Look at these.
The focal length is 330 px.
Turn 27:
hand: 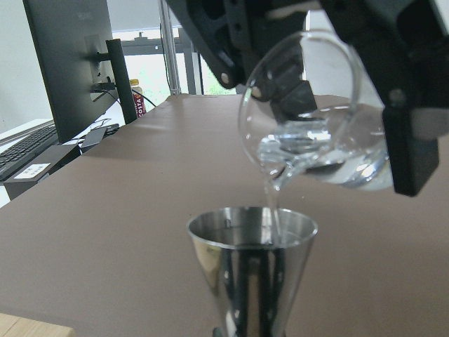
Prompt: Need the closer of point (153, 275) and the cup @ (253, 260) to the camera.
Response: cup @ (253, 260)

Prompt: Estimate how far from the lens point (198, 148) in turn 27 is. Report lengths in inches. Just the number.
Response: 29.7

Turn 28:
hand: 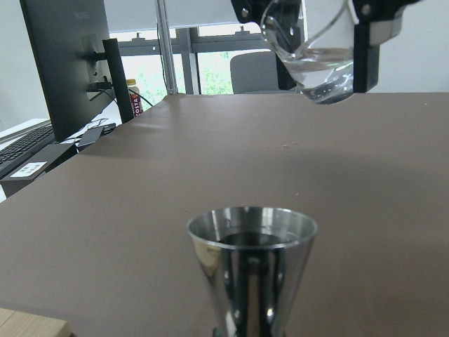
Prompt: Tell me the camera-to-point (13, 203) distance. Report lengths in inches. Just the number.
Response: 22.5

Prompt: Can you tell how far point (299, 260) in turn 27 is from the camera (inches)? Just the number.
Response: 4.3

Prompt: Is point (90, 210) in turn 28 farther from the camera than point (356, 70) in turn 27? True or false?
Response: true

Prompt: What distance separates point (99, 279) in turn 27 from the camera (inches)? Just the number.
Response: 15.5

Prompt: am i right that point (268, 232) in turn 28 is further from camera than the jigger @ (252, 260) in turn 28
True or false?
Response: true

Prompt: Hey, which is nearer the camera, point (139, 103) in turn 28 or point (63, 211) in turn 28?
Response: point (63, 211) in turn 28

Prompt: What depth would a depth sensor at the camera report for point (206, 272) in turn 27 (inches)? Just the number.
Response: 4.4

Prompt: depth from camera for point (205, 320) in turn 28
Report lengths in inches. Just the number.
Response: 12.9

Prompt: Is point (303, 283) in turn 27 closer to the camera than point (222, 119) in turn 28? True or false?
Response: true

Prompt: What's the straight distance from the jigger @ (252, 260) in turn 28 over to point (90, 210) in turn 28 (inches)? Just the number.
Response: 19.2

